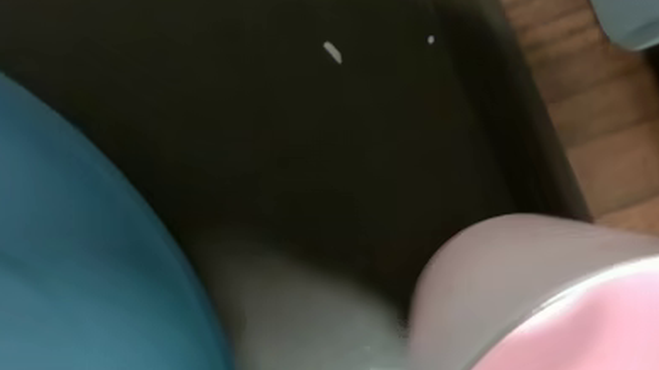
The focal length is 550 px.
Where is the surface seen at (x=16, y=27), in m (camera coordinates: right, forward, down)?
(-0.082, 0.158, -0.041)

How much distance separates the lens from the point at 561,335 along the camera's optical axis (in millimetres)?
137

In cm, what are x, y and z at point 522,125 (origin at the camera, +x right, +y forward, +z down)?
(5.9, 16.2, -1.8)

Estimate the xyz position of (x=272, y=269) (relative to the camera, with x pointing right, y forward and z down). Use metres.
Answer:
(-0.015, 0.157, 0.024)

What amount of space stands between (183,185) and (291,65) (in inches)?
1.77

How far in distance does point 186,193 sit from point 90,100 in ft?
0.115

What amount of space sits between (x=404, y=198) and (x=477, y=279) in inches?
2.34

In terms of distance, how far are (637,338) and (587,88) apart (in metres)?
0.081

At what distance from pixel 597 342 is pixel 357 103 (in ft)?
0.302

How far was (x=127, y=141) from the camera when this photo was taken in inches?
6.21

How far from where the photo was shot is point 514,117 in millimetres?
162

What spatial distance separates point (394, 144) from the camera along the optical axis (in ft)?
0.526

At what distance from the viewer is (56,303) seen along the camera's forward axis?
0.149 meters

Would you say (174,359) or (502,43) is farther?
(502,43)

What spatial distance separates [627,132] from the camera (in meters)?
0.165

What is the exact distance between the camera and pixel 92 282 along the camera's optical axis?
0.147 metres

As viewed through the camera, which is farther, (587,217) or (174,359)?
(587,217)

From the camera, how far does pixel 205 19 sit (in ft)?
0.527

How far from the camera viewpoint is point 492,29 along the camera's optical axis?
0.164 metres

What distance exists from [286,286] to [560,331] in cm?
7.6
